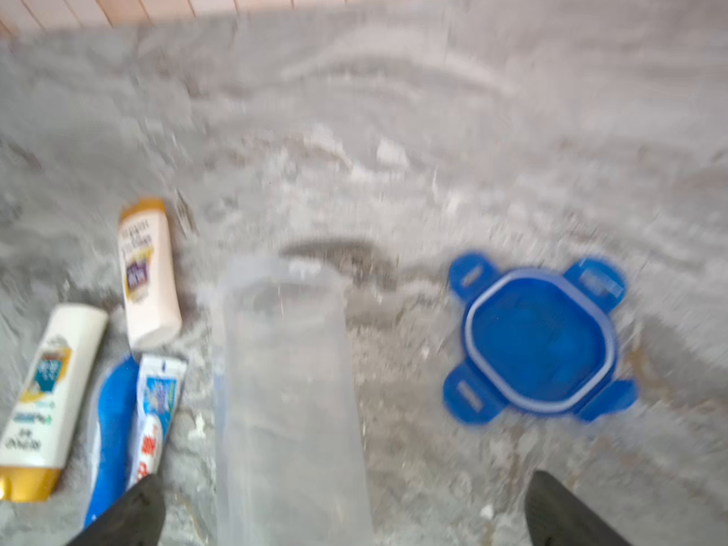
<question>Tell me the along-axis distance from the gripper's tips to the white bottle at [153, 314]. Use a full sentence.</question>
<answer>The remaining forward travel before the fingers are even with the white bottle at [153, 314] is 6.6 inches.</answer>
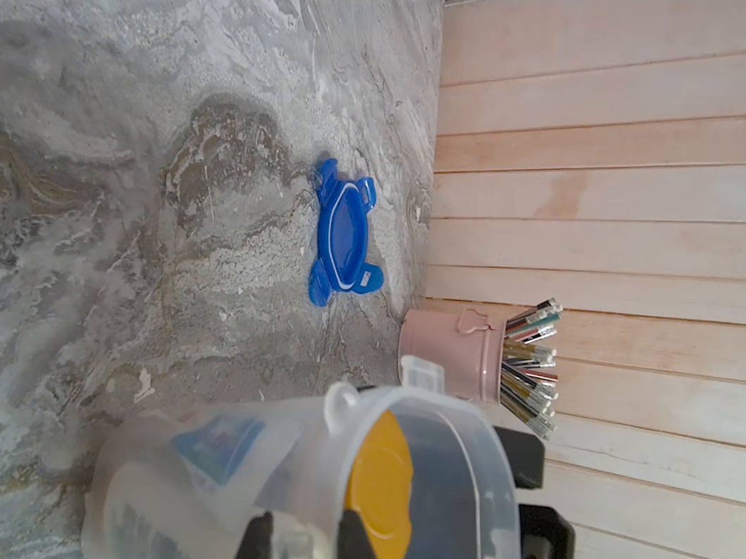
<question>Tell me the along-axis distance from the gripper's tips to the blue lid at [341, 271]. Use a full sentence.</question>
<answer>The remaining forward travel before the fingers are even with the blue lid at [341, 271] is 10.9 inches.</answer>
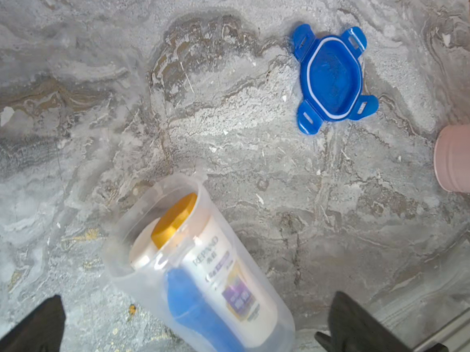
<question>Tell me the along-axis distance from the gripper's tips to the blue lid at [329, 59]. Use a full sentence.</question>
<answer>The remaining forward travel before the fingers are even with the blue lid at [329, 59] is 9.4 inches.</answer>
